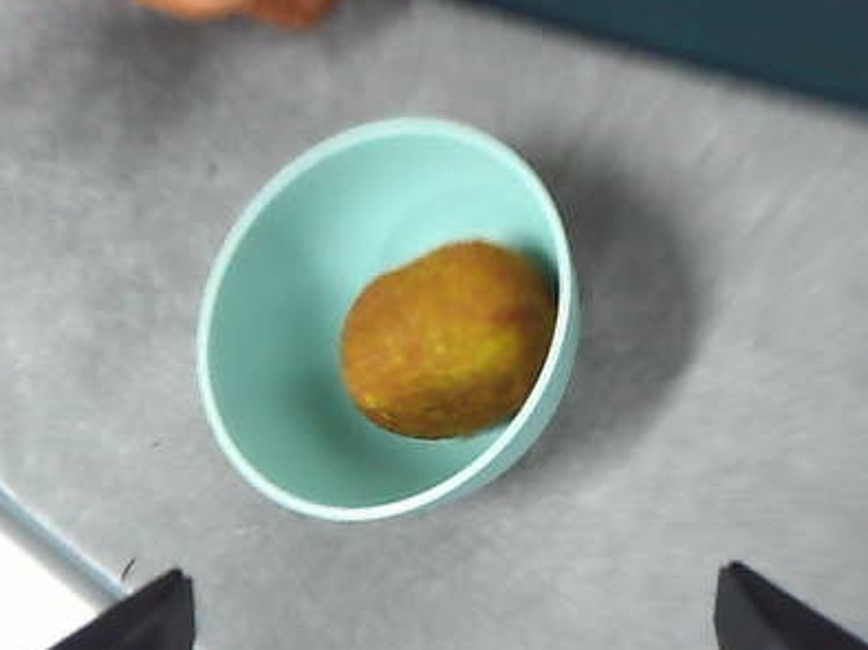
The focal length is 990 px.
L/R of the bowl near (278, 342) w.r.t. gripper ... left
forward reach from the jaw tips to the bowl ... 207 mm
